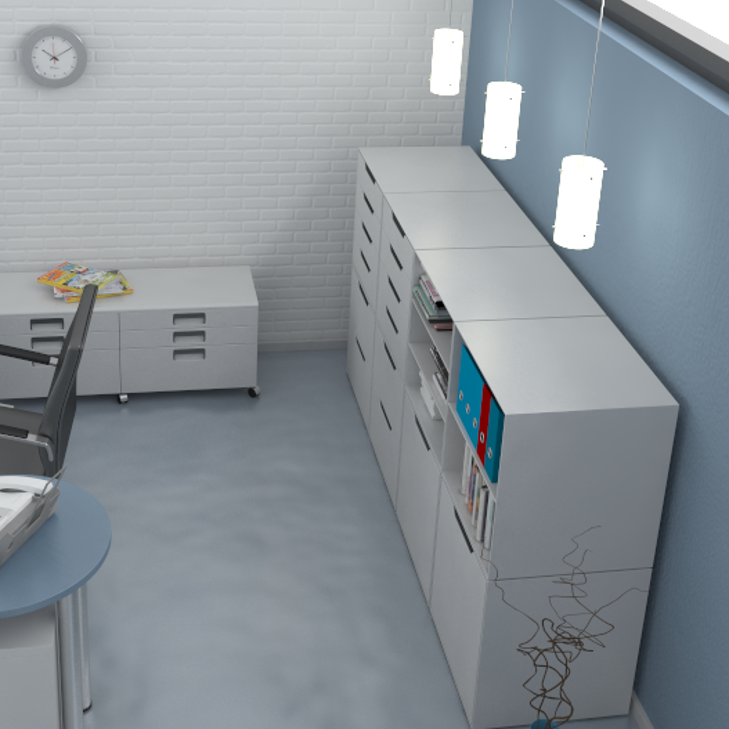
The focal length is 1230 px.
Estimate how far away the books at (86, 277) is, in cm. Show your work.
Edge pixels: (54, 291), (128, 282)
Physical span ≈ 33.7 cm
Span in pixels = √((128 - 54)² + (291 - 282)²) = 75 px
Distance from the camera = focal length · physical span / span in pixels = 1230 · 33.7 / 75 = 552.7 cm
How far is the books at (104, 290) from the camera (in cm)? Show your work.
Edge pixels: (55, 293), (129, 283)
Physical span ≈ 34.0 cm
Span in pixels = √((129 - 55)² + (293 - 283)²) = 75 px
Distance from the camera = focal length · physical span / span in pixels = 1230 · 34.0 / 75 = 557.6 cm
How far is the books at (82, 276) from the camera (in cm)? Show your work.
Edge pixels: (38, 277), (130, 291)
Physical span ≈ 41.8 cm
Span in pixels = √((130 - 38)² + (291 - 277)²) = 93 px
Distance from the camera = focal length · physical span / span in pixels = 1230 · 41.8 / 93 = 552.8 cm
